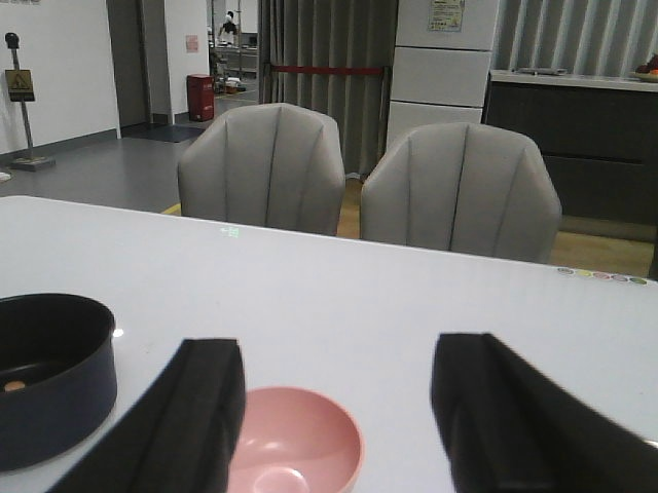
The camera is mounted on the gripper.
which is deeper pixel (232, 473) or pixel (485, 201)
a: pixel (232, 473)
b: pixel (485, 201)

b

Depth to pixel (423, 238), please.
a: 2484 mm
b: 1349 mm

b

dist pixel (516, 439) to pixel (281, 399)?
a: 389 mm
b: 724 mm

a

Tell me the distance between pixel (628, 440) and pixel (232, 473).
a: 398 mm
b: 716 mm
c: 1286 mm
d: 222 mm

a

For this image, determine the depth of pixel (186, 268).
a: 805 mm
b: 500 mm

a

